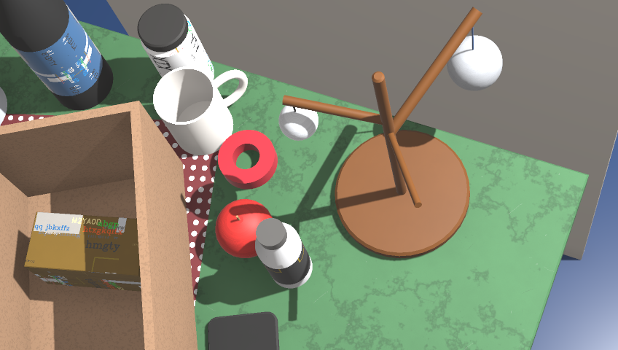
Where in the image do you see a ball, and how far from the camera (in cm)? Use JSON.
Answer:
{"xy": [298, 122], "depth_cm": 103.2}

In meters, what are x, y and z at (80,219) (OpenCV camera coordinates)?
(-0.250, 0.048, 1.154)

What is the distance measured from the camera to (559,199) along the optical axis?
3.788ft

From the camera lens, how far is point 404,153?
1188 mm

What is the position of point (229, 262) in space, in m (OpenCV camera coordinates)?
(-0.089, 0.099, 1.187)

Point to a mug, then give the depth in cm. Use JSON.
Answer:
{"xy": [191, 101], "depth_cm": 125.8}

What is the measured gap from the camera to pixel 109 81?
1287mm

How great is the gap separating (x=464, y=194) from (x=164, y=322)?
0.359 m

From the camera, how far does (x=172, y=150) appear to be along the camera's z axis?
3.935 feet

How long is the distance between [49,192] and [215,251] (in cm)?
21.8

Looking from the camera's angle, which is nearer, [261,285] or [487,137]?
[261,285]

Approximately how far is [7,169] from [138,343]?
242 millimetres

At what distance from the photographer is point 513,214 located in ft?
3.795

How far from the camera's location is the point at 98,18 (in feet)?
7.482

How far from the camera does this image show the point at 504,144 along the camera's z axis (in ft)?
5.175

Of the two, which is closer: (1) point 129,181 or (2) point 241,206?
(2) point 241,206

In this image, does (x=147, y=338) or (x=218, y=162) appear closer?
(x=147, y=338)

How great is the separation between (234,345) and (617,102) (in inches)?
22.50

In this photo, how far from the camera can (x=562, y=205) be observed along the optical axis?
1151mm
